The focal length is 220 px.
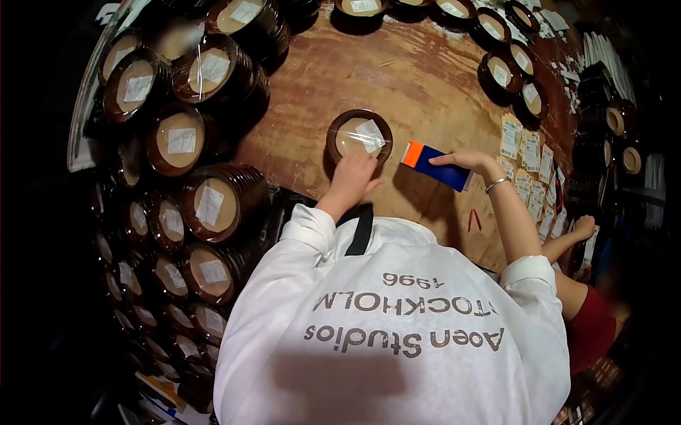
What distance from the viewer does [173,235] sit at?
0.382 meters

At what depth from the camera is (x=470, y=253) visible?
0.613m

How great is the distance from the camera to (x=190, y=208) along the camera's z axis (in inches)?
13.21

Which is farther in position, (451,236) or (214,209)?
(451,236)

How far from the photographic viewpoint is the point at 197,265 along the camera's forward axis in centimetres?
38.5

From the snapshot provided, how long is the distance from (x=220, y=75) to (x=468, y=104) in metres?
0.632

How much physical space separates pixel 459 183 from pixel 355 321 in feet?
1.147

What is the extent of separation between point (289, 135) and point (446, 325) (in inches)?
20.88

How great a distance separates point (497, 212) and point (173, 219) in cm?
67.0

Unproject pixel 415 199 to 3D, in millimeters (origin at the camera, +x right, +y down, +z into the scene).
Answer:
(174, -42, 570)

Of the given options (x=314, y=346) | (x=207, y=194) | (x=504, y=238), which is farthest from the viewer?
(x=207, y=194)

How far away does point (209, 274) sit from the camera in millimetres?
399

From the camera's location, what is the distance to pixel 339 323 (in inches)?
7.76

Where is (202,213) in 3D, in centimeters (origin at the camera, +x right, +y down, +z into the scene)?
(-30.2, -0.2, 36.6)

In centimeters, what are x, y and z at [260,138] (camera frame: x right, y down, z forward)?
(-24.1, -20.2, 52.1)

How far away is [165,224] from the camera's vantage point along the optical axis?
377 mm

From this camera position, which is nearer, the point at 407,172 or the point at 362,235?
the point at 362,235

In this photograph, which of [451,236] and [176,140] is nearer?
[176,140]

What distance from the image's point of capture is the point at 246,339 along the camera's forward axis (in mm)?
190

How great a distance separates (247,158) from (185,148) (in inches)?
8.14

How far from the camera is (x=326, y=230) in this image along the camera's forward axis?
1.218 feet

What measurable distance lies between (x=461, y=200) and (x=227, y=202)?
59.5 cm

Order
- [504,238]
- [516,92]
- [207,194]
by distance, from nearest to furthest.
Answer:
[504,238] → [207,194] → [516,92]
